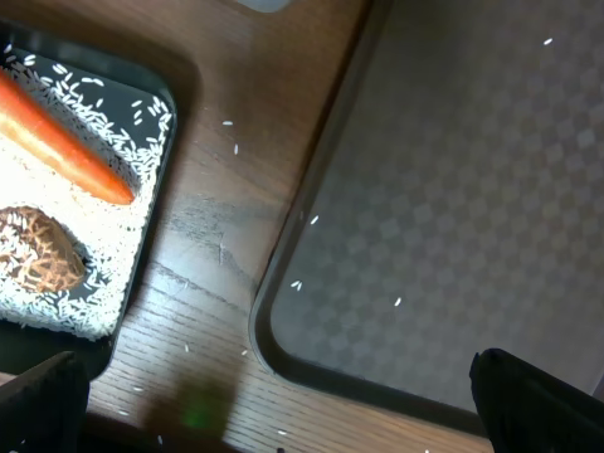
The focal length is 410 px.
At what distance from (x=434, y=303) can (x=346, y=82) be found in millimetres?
167

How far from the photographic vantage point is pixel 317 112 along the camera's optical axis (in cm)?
26.0

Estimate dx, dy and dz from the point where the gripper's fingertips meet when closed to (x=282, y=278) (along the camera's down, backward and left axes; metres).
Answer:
(0.002, -0.184, 0.008)

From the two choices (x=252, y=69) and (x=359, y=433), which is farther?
(x=359, y=433)

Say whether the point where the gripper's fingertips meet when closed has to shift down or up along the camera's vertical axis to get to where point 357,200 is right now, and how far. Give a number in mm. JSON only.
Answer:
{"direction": "up", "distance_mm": 51}

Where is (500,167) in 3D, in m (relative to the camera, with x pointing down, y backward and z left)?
(-0.040, -0.286, -0.135)

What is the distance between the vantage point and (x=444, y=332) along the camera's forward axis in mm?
307

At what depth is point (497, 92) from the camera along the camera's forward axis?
0.901 feet

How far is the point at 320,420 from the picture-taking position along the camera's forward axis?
30.8cm

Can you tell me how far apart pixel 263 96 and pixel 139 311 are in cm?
16.3

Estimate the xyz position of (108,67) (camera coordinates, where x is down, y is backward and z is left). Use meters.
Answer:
(-0.094, -0.234, 0.114)

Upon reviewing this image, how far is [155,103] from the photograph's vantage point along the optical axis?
0.242m

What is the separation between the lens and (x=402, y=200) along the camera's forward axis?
280 millimetres

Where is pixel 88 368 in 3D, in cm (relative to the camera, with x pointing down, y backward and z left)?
(9.1, -25.3, 13.6)

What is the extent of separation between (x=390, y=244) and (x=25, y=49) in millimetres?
254

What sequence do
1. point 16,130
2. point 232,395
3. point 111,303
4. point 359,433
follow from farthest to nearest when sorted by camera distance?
point 359,433 > point 232,395 > point 111,303 > point 16,130

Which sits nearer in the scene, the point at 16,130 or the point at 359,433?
the point at 16,130

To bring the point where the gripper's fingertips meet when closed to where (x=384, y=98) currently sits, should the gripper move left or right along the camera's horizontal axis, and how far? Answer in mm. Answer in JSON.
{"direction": "right", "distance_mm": 58}

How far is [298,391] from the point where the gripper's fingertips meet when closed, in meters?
0.223

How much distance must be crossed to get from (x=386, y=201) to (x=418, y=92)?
73mm

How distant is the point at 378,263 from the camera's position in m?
0.287

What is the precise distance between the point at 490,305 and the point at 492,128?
0.127 m

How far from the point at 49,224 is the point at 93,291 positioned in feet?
0.165

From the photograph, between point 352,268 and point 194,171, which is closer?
point 194,171

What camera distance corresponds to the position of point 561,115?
28.5 centimetres

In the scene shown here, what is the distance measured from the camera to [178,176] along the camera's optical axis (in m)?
0.255

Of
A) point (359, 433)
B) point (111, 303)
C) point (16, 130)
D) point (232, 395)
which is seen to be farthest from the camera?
point (359, 433)
